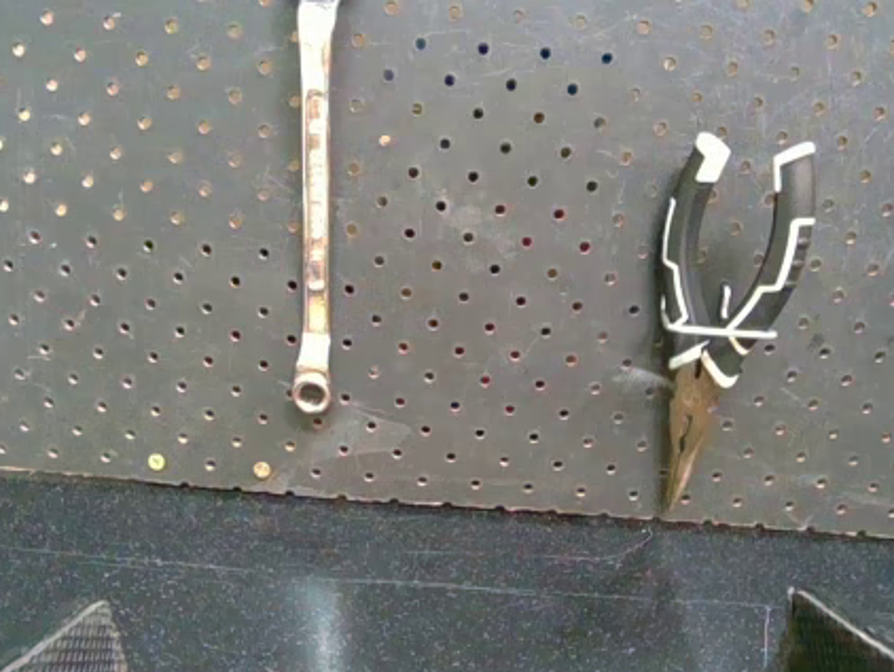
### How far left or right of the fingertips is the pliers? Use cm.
10.1 right

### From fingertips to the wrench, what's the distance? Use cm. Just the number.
23.8

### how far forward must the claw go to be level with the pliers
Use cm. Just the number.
19.7

